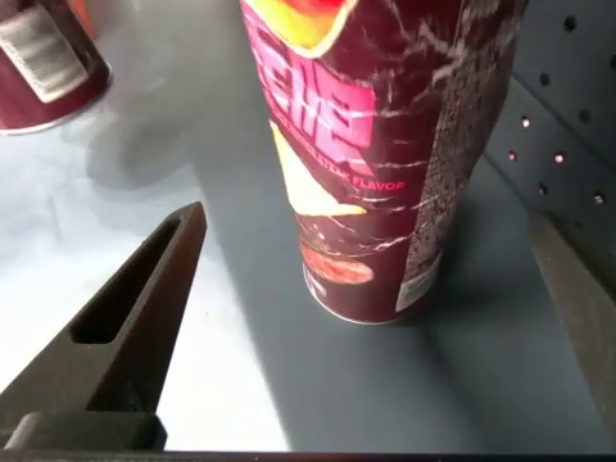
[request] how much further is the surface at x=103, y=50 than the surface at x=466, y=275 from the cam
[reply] I'd say 139 mm.
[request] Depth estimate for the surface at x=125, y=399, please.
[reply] I'd say 78 mm.
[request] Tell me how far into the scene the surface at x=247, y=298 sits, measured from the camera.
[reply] About 219 mm.
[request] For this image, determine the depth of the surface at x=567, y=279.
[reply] I'd say 95 mm.
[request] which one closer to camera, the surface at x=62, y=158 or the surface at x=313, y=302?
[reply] The surface at x=313, y=302, it seems.
